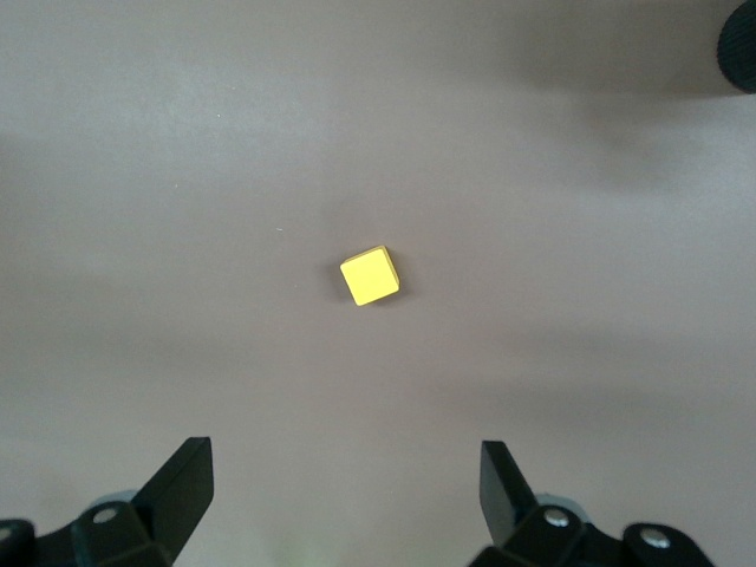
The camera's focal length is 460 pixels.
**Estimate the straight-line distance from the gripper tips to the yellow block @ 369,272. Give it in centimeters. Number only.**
33.5

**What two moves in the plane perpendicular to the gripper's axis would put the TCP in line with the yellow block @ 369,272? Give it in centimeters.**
0.1 to the right and 3.6 up

